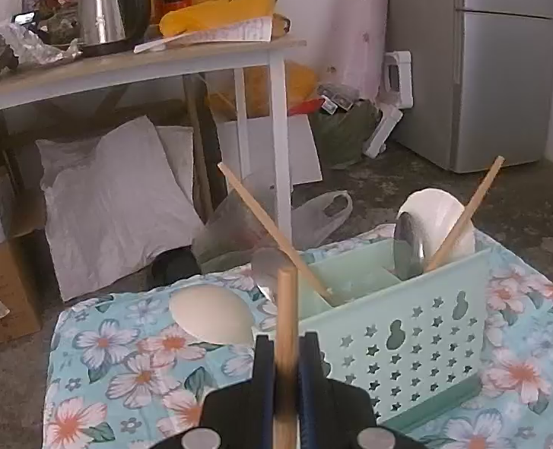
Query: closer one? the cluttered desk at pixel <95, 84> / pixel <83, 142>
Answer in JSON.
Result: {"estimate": "cluttered desk at pixel <95, 84>"}
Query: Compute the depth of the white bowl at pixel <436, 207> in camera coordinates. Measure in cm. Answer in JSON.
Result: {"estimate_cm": 31.8}
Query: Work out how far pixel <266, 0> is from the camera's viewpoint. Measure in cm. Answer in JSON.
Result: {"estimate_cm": 83.1}
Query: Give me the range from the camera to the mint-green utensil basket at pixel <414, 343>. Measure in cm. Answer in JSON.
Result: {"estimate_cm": 31.3}
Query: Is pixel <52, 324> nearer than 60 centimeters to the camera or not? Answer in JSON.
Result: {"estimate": false}
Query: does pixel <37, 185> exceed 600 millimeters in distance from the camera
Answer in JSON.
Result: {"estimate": true}
